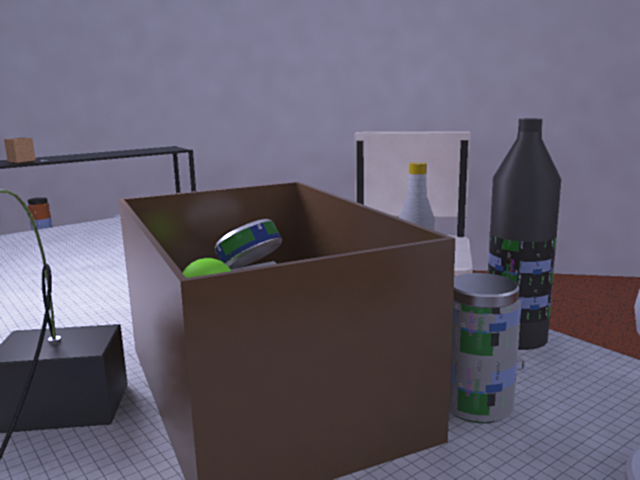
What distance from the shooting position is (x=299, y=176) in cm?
337.8

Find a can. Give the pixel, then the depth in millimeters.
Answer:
(248, 243), 748 millimeters

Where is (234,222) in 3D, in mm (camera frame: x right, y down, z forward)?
(-124, -25, 863)

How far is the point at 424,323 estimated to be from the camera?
57.1 centimetres

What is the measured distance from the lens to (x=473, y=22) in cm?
298.9

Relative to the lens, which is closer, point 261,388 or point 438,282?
point 261,388

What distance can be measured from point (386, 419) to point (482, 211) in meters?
2.786

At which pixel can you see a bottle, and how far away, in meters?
(526, 228), 0.781 meters

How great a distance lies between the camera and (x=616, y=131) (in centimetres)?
298.7

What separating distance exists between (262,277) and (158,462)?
250 millimetres

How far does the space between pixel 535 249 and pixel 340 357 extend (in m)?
0.376

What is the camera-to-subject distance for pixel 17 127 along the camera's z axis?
11.998 feet

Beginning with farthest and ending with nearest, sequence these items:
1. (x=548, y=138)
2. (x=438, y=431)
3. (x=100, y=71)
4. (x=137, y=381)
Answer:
(x=100, y=71) → (x=548, y=138) → (x=137, y=381) → (x=438, y=431)

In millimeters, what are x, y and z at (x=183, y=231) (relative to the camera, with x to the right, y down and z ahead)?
(-191, -12, 834)

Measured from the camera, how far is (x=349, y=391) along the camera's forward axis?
0.552m

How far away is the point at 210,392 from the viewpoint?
49.2 centimetres

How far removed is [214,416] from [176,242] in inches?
15.01

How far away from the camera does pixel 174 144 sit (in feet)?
11.416

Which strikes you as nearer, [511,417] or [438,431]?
[438,431]
